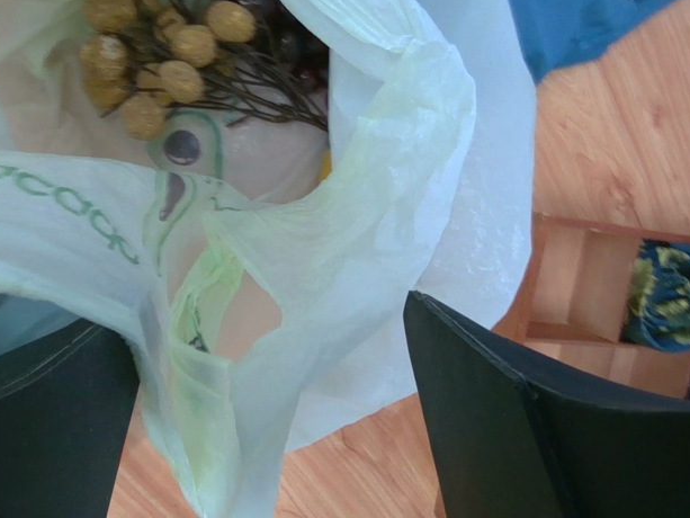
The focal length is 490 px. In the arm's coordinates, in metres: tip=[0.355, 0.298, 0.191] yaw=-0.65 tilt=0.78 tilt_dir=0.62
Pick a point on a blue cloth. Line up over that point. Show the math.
Blue cloth: pixel (575, 14)
Going straight down, the gripper lands at: (203, 235)
Offset right in the picture ≈ 0.240 m
Offset up in the picture ≈ 0.142 m
Picture right, in the arm's axes = (cos(yaw), sin(yaw)) = (cos(-0.65), sin(-0.65)) = (0.796, -0.605)
Picture up, in the arm's axes = (-sin(yaw), cos(yaw)) = (0.605, 0.796)
Move = offset right × picture right + offset up × picture up = 0.240 × (0.796, -0.605) + 0.142 × (0.605, 0.796) = (0.277, -0.032) m
Target = tip + move = (0.355, 0.298) + (0.277, -0.032) = (0.632, 0.266) m
Length of the move = √(0.277² + (-0.032)²) = 0.279 m
Lined up to begin with (within 0.02 m)? 0.279 ≥ 0.02, so no
